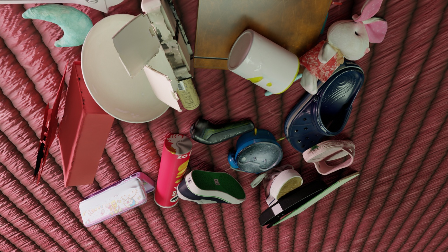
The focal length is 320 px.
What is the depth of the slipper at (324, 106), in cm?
71.7
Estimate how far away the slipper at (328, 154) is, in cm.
78.7
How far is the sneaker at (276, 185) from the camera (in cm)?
89.0
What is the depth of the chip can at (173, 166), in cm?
81.9
